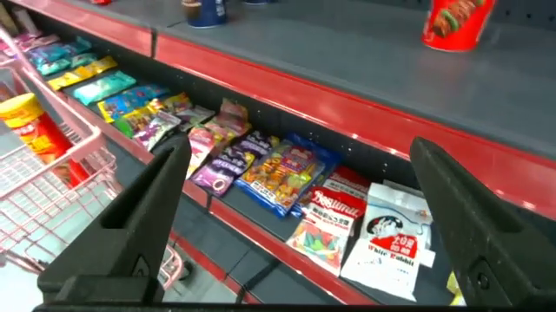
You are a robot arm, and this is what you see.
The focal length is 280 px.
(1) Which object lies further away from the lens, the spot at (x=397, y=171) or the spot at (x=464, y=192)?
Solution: The spot at (x=397, y=171), it's more distant.
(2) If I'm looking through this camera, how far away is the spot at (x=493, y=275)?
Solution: 76 mm.
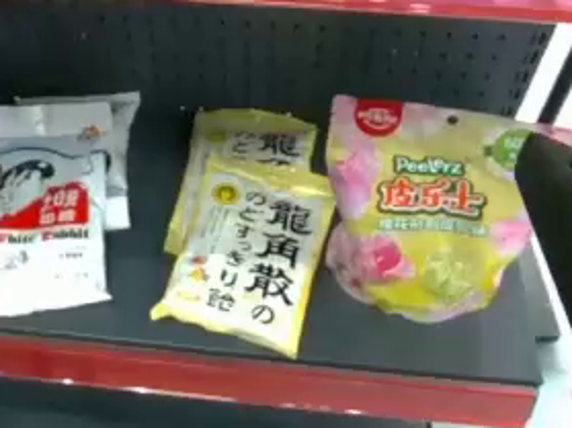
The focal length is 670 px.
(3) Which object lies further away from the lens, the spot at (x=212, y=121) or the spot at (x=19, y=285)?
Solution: The spot at (x=212, y=121), it's more distant.
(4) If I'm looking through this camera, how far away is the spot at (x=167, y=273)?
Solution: 639 mm.
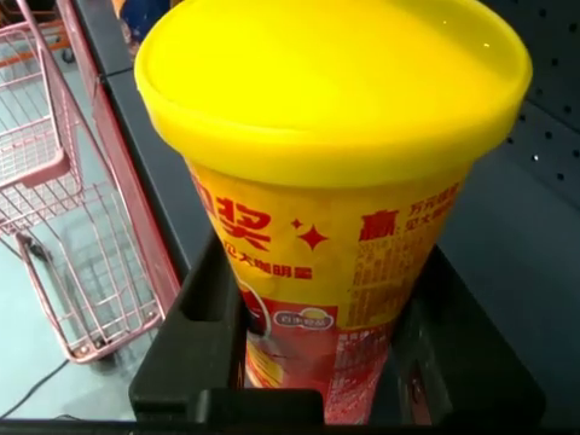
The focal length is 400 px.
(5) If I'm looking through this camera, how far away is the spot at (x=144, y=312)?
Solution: 1243 mm.
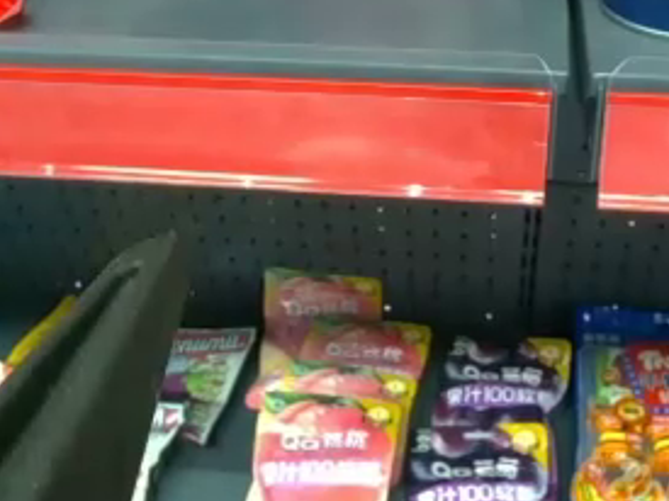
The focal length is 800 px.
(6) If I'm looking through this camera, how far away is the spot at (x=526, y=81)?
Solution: 269 mm.
